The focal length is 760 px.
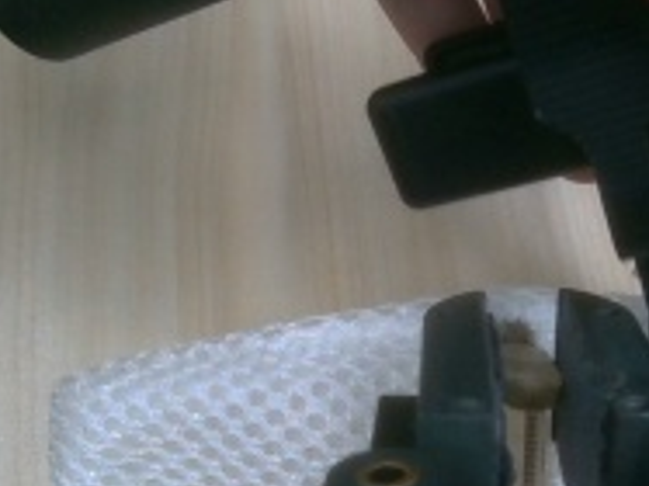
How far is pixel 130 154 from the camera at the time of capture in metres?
0.194

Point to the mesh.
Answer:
(223, 421)

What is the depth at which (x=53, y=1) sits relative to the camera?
0.404ft

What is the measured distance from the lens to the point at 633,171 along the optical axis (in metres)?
0.100

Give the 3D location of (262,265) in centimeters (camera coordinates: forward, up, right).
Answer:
(17.8, -0.5, -1.4)

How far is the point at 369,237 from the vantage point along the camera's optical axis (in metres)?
0.179

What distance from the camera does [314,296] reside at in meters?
0.174

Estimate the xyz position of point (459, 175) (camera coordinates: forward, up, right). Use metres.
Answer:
(0.124, 0.011, 0.023)

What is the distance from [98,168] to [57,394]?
61 mm

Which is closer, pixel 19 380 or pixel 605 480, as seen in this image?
pixel 605 480

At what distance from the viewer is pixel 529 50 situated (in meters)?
0.099

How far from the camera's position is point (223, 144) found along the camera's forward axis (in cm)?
19.4

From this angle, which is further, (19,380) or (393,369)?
(19,380)

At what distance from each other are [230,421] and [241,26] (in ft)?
0.367

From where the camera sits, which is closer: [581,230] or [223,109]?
[581,230]

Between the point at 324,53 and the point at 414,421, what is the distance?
14.0 cm

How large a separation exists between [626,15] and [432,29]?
0.150 ft

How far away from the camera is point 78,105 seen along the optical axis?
0.202 m
